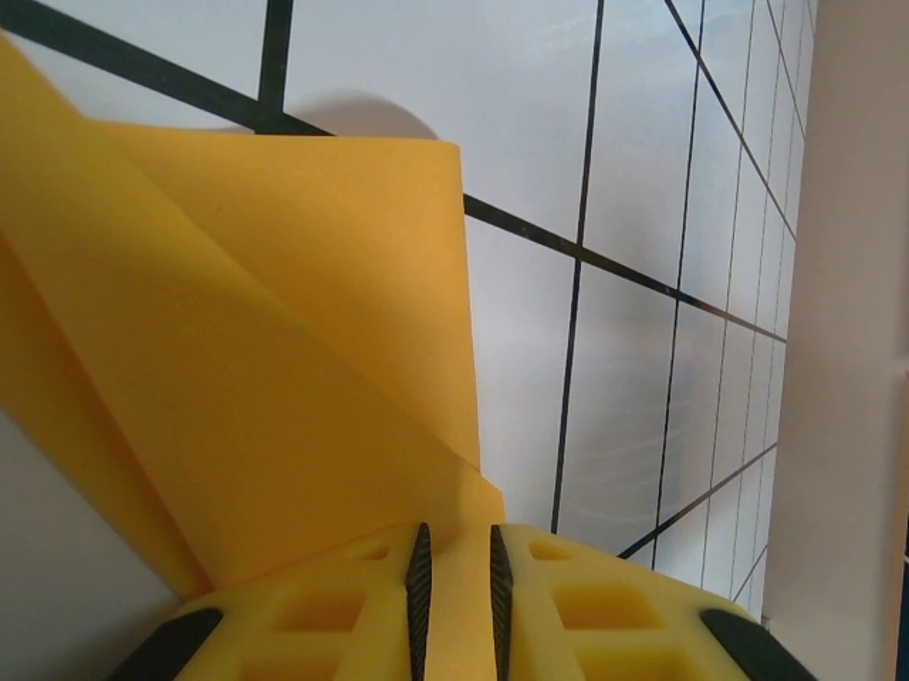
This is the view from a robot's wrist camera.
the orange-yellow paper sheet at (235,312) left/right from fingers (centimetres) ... 2.8 left
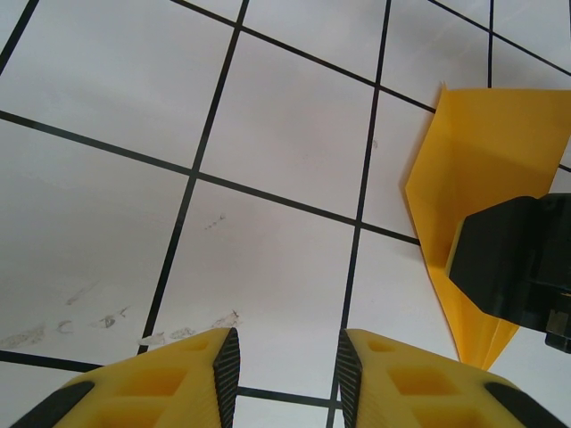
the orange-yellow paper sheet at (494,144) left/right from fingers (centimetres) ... 14.9 right
